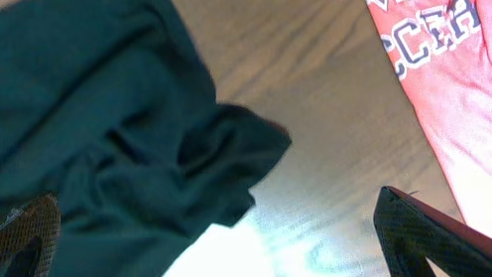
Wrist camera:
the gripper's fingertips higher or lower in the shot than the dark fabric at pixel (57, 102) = lower
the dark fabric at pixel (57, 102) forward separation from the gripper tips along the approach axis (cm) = 23.5
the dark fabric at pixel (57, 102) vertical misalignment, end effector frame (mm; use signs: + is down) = 76
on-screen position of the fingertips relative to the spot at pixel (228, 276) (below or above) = above
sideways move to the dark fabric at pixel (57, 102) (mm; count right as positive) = -169
